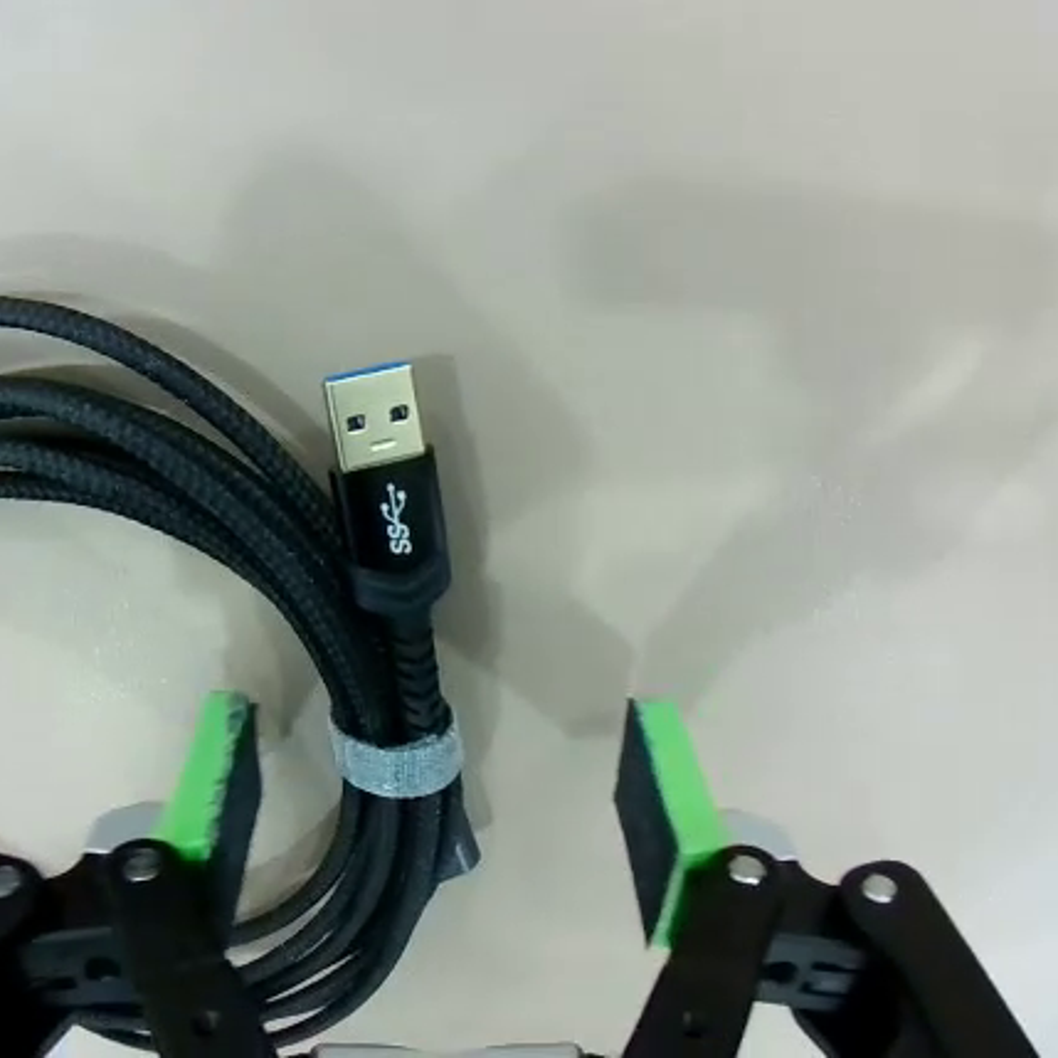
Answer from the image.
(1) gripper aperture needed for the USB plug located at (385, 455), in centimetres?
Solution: approx. 1.4 centimetres
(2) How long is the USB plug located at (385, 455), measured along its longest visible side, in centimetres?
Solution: approx. 3.5 centimetres
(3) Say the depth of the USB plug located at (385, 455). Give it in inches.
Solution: approx. 4.7 inches
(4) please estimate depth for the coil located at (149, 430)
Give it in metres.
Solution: approx. 0.118 metres
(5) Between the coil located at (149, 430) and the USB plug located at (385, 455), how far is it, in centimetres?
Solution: approx. 3.3 centimetres
